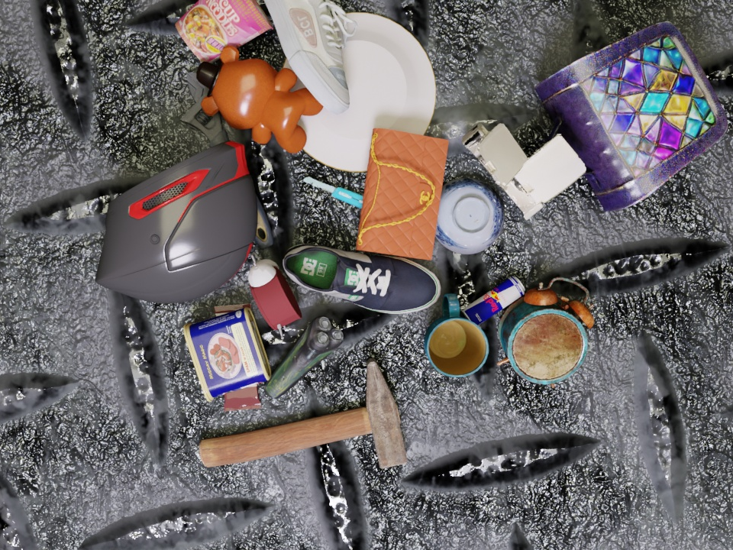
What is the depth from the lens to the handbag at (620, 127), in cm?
97.5
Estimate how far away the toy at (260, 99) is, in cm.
97.6
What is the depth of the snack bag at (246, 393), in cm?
104.2
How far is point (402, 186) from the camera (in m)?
0.965
